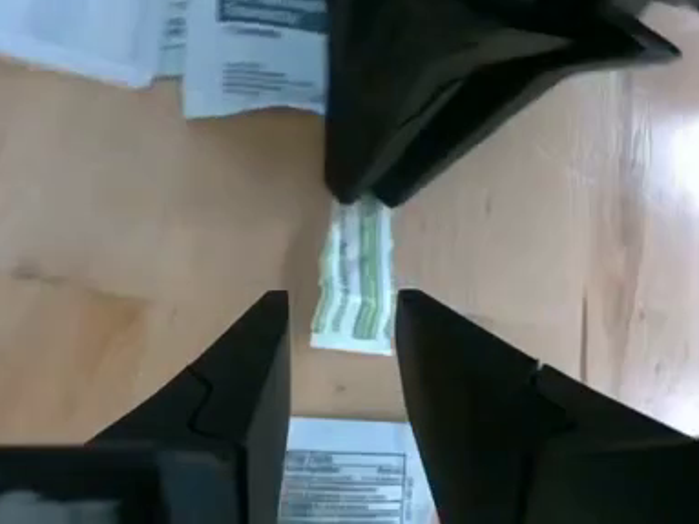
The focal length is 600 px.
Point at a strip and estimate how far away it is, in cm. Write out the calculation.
Location: (358, 287)
Edge pixels: (349, 351), (366, 197)
Apparent span = √((366 - 349)² + (351 - 197)²) = 155 px
Real span ≈ 4.3 cm
Depth = focal length × real span / apparent span = 600 × 4.3 / 155 = 16.6 cm
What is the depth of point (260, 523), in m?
0.072
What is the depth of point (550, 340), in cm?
18.1
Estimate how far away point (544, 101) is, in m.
0.197
